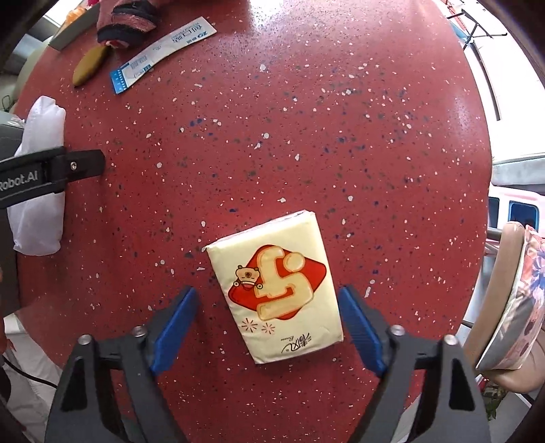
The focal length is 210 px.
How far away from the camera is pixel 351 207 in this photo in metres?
0.106

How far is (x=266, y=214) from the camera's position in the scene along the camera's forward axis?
0.353ft

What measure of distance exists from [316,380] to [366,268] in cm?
8.8

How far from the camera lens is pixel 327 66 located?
9.6 centimetres

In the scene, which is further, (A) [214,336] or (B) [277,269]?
(A) [214,336]

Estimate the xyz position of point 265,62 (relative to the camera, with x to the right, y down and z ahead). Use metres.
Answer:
(-0.001, -0.105, 0.097)

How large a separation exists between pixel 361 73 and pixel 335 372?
0.663 feet

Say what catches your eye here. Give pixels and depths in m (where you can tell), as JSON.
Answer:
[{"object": "yellow tissue pack", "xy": [276, 283], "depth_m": 0.087}, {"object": "patterned cushion", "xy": [511, 300]}]

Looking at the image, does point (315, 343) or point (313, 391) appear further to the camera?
point (313, 391)

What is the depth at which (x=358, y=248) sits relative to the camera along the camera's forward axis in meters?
0.108

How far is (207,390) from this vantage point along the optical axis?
0.123 metres

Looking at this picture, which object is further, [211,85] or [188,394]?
[188,394]

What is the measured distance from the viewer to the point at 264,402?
123 mm

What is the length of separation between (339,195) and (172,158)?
0.095m

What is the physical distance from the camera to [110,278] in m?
0.115

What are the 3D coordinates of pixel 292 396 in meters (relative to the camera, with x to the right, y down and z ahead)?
(0.019, 0.123, 0.121)

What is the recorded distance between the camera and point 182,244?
11.0 centimetres

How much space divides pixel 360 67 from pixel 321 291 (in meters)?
0.140
